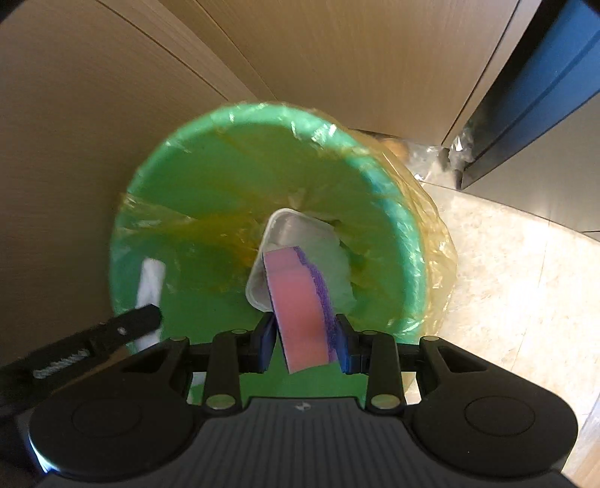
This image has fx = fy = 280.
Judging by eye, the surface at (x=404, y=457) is 4.0 centimetres from the camera.
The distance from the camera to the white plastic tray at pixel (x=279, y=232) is 41.4 centimetres.
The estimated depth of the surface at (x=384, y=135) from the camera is 60.8 centimetres.
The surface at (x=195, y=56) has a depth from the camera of 31.4 centimetres.
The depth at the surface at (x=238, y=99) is 45.3 centimetres.
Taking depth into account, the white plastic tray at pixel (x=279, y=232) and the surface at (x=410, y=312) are 25.3 centimetres apart.
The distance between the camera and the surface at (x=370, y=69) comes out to 34.4 centimetres.
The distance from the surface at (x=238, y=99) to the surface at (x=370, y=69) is 24.5 centimetres.
